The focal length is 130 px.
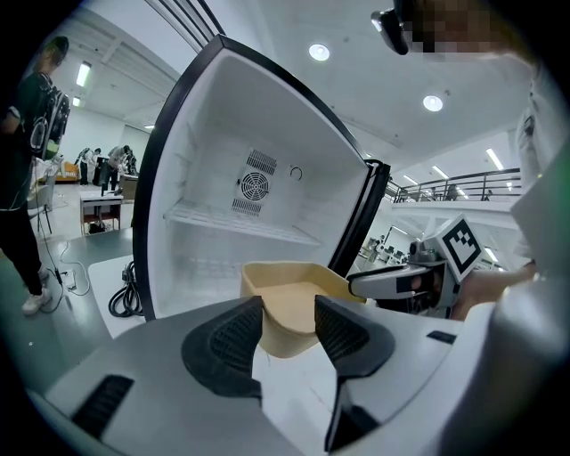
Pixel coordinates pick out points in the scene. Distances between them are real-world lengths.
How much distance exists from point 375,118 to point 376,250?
17.070 ft

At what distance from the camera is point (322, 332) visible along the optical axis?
0.275ft

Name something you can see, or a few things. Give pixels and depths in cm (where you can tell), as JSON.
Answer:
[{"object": "container", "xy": [294, 295], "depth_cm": 16.0}, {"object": "cable", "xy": [125, 295]}]

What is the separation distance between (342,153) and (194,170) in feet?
1.175

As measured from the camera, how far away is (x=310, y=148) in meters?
0.314

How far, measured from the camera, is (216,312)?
6.4cm

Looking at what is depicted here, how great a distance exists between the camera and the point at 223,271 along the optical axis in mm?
355

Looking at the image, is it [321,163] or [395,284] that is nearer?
[395,284]

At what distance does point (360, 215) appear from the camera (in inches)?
12.60

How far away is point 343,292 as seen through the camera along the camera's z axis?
163 mm

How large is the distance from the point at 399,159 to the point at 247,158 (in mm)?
6650

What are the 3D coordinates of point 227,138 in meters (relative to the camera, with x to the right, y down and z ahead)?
(-0.155, -0.237, 0.292)

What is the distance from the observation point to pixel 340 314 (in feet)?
0.220

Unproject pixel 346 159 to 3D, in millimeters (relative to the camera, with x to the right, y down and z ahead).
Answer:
(146, -176, 300)

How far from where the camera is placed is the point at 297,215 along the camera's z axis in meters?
0.475

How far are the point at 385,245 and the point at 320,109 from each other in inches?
268.83

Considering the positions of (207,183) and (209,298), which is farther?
(207,183)

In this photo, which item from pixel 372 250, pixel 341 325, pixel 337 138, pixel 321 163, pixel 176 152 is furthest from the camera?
pixel 372 250
